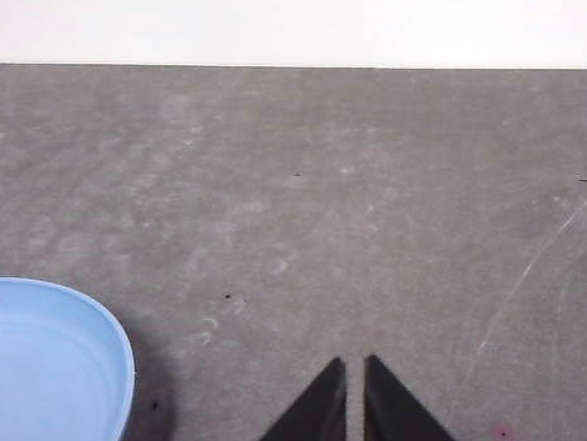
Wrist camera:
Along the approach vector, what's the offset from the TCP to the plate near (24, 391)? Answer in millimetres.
117 millimetres

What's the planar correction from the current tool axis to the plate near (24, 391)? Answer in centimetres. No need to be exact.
15 centimetres to the left, then 9 centimetres down

